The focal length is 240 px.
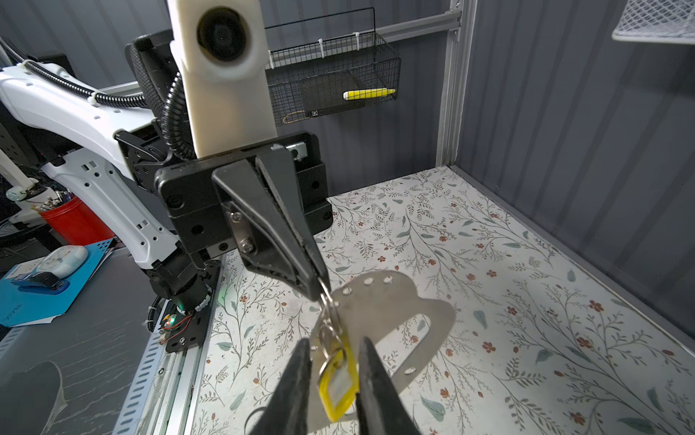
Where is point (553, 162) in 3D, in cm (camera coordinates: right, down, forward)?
(45.2, -9.5, 50.3)

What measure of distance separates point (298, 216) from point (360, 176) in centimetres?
72.3

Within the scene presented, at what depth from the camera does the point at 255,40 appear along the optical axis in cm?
11.2

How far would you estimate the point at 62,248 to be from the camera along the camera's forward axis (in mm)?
697

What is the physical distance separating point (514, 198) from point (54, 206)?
4.167 ft

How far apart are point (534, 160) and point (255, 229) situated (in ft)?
2.11

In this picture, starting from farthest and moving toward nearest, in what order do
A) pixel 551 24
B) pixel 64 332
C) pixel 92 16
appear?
pixel 64 332 → pixel 92 16 → pixel 551 24

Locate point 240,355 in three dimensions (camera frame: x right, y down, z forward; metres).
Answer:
(-0.168, 0.241, 0.436)

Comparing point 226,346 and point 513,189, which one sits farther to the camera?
point 513,189

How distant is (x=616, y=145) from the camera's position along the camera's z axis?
39.5 centimetres

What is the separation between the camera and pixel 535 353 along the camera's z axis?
1.189 ft

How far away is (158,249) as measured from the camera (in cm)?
42.6

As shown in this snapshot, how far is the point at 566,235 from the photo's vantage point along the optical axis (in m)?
0.51

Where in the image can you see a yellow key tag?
[339,384]

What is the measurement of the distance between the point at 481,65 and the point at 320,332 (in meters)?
0.76

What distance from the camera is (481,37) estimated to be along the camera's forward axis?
1.970 feet

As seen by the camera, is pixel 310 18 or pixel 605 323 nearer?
pixel 605 323

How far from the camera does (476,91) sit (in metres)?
0.66
